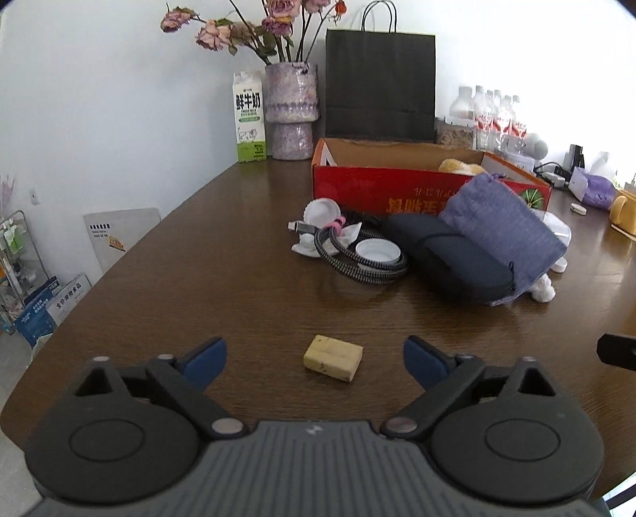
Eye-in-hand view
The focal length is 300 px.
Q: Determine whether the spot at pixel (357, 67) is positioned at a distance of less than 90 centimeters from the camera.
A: yes
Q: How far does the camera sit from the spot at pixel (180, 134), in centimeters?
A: around 76.9 centimeters
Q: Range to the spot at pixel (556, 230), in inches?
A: around 10.4 inches
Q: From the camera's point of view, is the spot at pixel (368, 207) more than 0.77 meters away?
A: no
